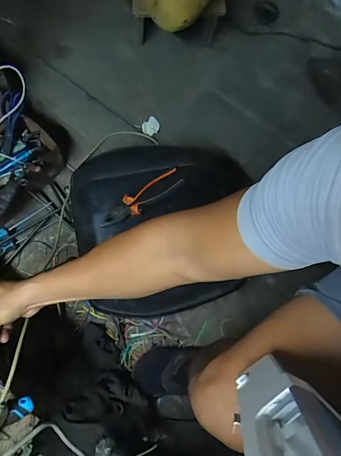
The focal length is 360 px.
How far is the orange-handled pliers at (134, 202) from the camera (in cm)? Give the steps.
Edge pixels: (100, 224), (183, 179)
Physical size across the line of sight ≈ 18.8 cm
Size in pixels = √((183 - 100)² + (224 - 179)²) = 94 px
Distance = focal length · physical size / size in pixels = 360 · 18.8 / 94 = 72.0 cm
